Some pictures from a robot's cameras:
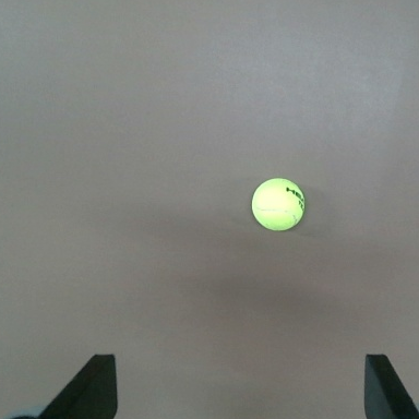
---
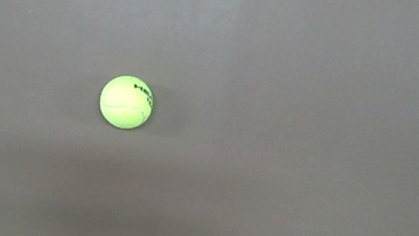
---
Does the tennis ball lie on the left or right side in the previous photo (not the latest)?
right

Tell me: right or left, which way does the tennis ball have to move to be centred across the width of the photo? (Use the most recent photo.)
right

